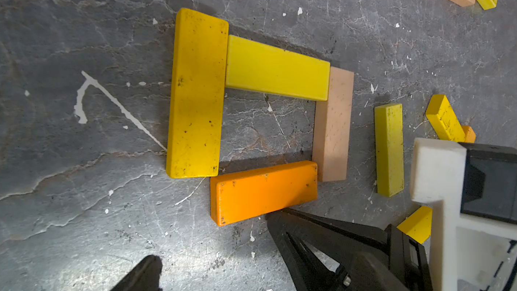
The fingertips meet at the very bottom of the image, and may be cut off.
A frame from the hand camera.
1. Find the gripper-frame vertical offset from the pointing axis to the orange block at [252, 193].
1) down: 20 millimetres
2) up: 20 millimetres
1
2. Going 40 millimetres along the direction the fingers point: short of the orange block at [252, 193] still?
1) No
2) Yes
2
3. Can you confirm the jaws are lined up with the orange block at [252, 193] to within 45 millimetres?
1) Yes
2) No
1
